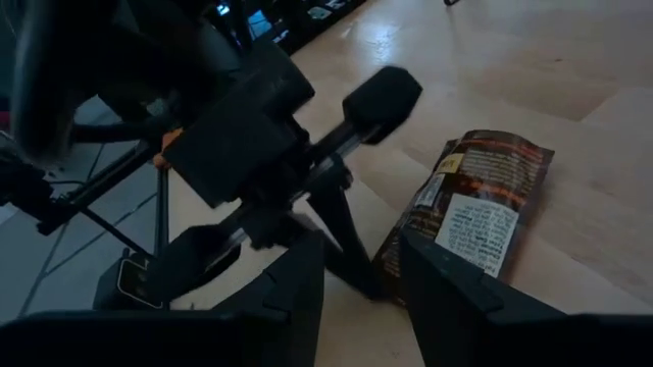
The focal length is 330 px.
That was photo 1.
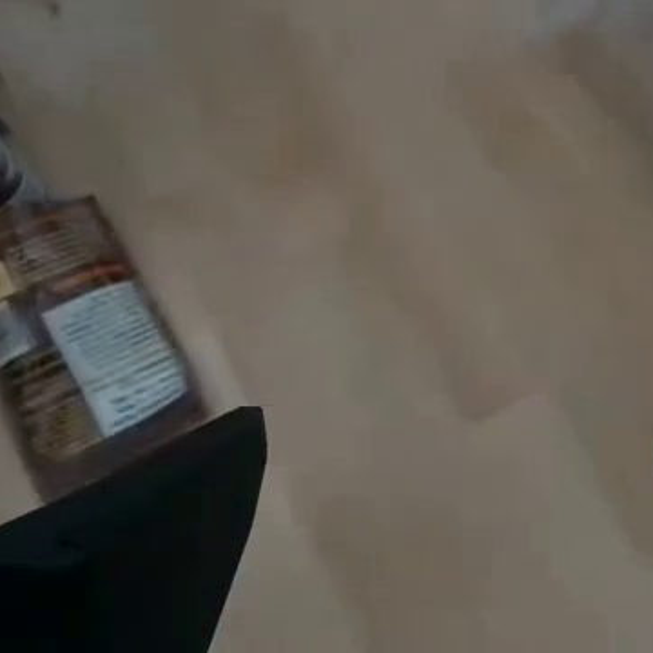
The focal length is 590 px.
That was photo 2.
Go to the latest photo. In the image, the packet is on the left.
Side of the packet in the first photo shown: right.
